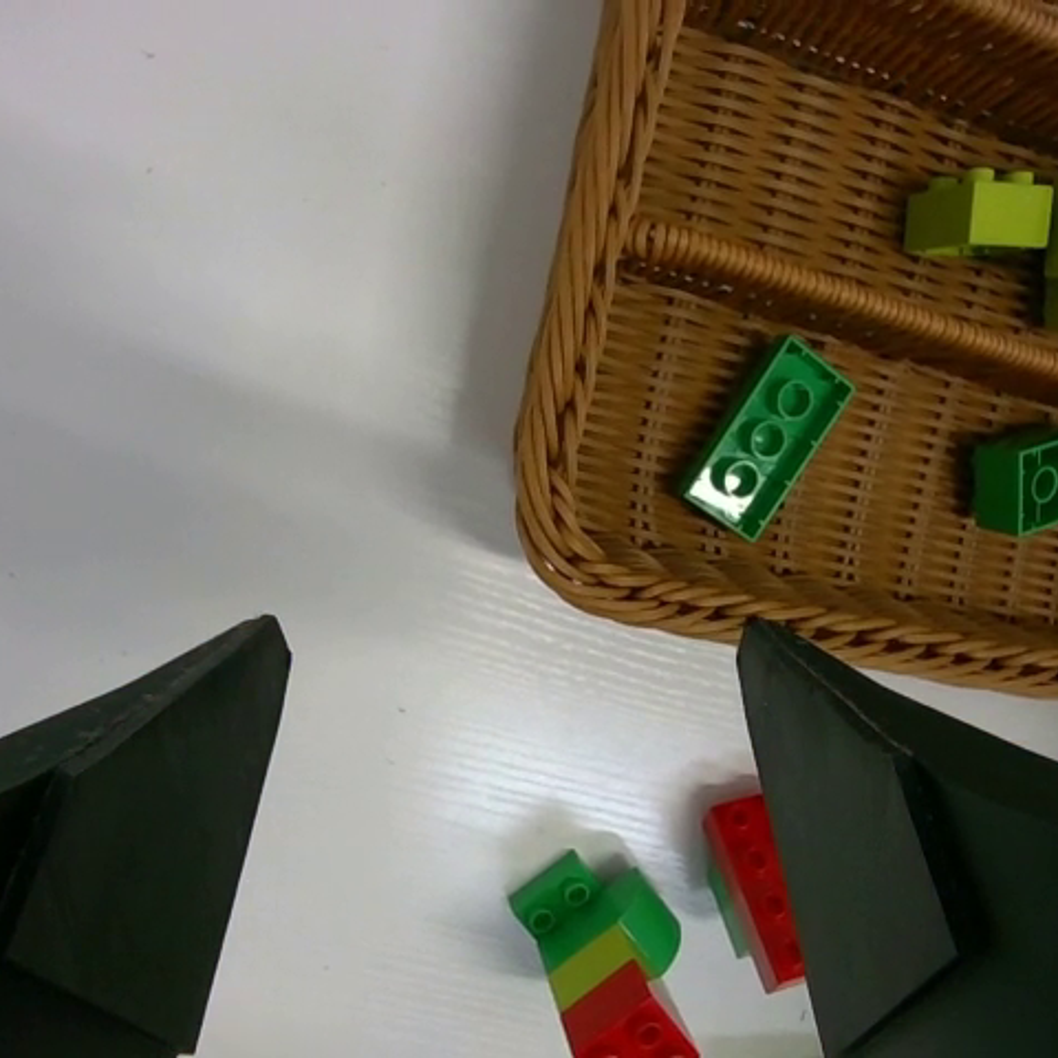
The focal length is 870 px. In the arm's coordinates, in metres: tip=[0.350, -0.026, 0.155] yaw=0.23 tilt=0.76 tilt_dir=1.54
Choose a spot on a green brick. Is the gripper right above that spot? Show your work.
Green brick: pixel (783, 417)
Spot straight below the gripper: (422, 526)
Error right in the image ≈ 0.119 m
Error up in the image ≈ 0.035 m
Image right, in the arm's axes = (cos(yaw), sin(yaw)) = (cos(0.23), sin(0.23)) = (0.974, 0.228)
Image up, in the arm's axes = (-sin(yaw), cos(yaw)) = (-0.228, 0.974)
Move = error right · image right + error up · image up = 0.119 · (0.974, 0.228) + 0.035 · (-0.228, 0.974) = (0.108, 0.061) m
New position = tip + move = (0.350, -0.026) + (0.108, 0.061) = (0.458, 0.035) m
Length of the move = √(0.108² + 0.061²) = 0.124 m
Lined up (within 0.02 m)? 0.124 ≥ 0.02, so no
